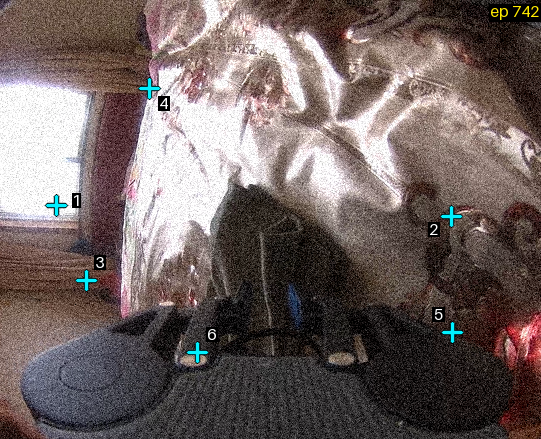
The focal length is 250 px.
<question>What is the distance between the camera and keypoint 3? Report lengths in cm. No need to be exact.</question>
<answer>207</answer>
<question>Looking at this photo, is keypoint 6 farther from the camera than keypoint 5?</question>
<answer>no</answer>
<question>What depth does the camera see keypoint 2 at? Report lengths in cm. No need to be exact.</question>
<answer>9</answer>
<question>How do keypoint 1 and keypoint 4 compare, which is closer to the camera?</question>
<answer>keypoint 4</answer>
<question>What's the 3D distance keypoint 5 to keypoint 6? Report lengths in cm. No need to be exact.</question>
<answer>12</answer>
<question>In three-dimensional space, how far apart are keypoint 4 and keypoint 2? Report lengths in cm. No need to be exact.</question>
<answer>212</answer>
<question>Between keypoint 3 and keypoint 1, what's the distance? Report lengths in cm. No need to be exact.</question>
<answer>86</answer>
